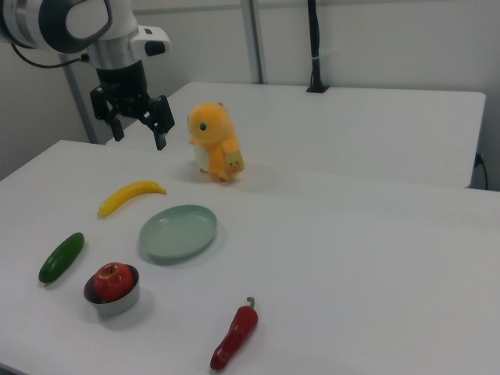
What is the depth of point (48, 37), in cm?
61.8
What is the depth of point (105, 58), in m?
0.728
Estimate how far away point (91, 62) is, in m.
0.746
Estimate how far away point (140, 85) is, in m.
0.786
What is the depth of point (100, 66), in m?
0.740
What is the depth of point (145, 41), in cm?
74.3
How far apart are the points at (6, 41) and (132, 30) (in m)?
0.179
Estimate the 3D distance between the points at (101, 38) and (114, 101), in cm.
14.0
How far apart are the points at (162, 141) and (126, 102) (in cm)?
9.0
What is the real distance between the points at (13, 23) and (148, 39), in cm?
19.2
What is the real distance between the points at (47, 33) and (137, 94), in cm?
19.4
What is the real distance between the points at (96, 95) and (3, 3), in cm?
22.7
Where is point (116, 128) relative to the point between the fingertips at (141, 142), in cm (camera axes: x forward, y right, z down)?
-0.5, -4.4, -2.6
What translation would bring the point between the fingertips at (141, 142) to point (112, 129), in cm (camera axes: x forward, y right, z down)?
-1.0, -4.9, -2.3
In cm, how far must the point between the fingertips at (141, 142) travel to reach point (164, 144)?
5.7
